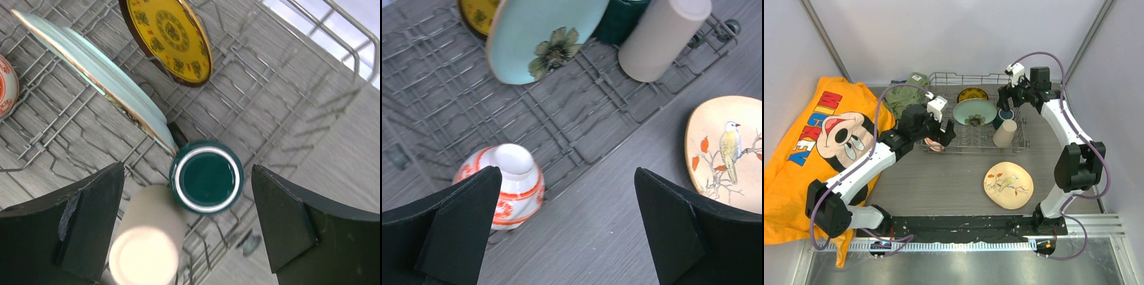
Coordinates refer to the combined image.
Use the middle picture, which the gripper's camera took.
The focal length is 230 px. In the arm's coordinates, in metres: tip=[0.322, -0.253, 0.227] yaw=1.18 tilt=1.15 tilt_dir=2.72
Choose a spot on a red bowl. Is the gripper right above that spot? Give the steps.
Red bowl: pixel (510, 185)
Going straight down, the gripper lands at: (559, 193)
Error right in the image ≈ -0.057 m
Error up in the image ≈ 0.004 m
Image right, in the arm's axes = (cos(yaw), sin(yaw)) = (cos(1.18), sin(1.18)) = (0.381, 0.925)
Image up, in the arm's axes = (-sin(yaw), cos(yaw)) = (-0.925, 0.381)
Move = error right × image right + error up × image up = -0.057 × (0.381, 0.925) + 0.004 × (-0.925, 0.381) = (-0.025, -0.051) m
New position = tip + move = (0.322, -0.253) + (-0.025, -0.051) = (0.297, -0.304) m
Distance to move = √((-0.025)² + (-0.051)²) = 0.057 m
Lined up (within 0.02 m)? 0.057 ≥ 0.02, so no
